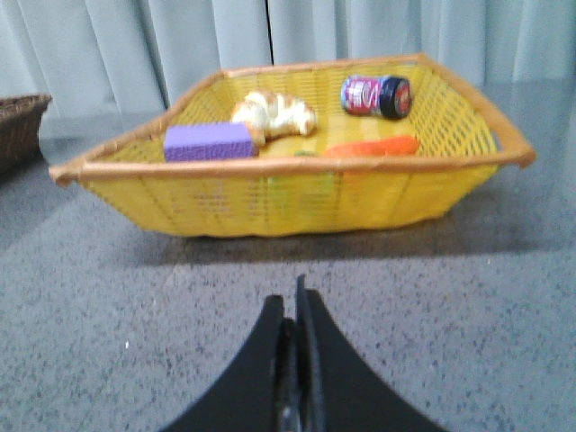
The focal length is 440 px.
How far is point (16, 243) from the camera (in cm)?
37.0
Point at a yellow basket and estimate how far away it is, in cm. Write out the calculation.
Pixel: (273, 193)
Endpoints: (50, 169), (518, 131)
Apparent size = √((518 − 50)² + (169 − 131)²) = 470 px
Actual size ≈ 28.8 cm
Depth = focal length × actual size / apparent size = 440 × 28.8 / 470 = 27.0 cm
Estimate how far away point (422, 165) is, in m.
0.246
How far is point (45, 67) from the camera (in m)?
0.764
